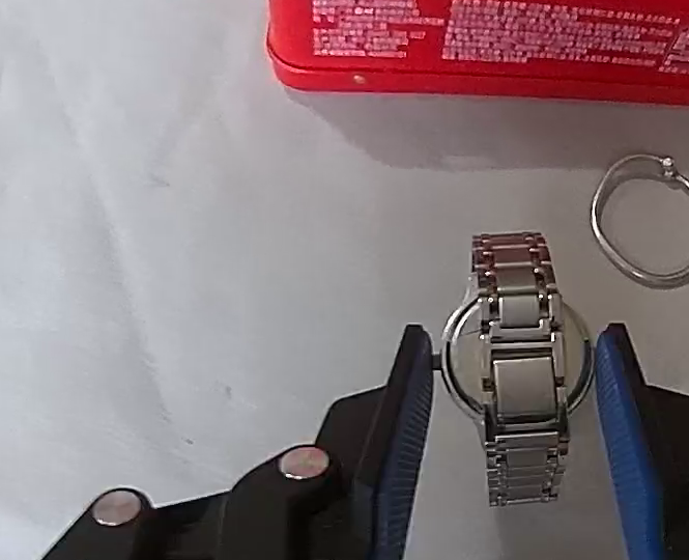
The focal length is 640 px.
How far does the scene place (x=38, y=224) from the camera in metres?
0.203

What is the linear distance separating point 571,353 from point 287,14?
138mm

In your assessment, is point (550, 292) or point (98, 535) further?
point (550, 292)

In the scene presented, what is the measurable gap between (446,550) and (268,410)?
6.1 centimetres

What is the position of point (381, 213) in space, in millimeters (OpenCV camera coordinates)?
(12, -21, 204)

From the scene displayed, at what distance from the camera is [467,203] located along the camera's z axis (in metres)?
0.205

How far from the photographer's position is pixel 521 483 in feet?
0.420

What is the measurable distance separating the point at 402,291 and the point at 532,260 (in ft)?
0.233

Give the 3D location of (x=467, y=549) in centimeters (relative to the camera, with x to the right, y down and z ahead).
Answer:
(2.9, 7.4, 16.2)

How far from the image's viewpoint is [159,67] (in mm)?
229

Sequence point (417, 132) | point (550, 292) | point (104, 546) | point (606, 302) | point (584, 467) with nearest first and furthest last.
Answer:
point (104, 546) < point (550, 292) < point (584, 467) < point (606, 302) < point (417, 132)

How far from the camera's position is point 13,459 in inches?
6.76

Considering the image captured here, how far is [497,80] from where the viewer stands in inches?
8.44

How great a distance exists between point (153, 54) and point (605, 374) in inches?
8.04

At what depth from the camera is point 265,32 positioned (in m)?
0.235

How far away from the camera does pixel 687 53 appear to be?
19.4 cm

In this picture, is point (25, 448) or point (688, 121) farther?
point (688, 121)

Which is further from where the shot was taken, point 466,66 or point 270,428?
point 466,66

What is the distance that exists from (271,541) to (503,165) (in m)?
0.168

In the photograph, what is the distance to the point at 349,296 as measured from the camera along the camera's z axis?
19.2 cm

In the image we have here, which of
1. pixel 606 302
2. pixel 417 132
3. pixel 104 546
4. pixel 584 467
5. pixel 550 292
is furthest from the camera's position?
pixel 417 132

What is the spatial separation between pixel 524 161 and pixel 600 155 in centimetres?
3.0

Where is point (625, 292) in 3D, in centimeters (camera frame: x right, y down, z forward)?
(8.9, 0.6, 19.1)
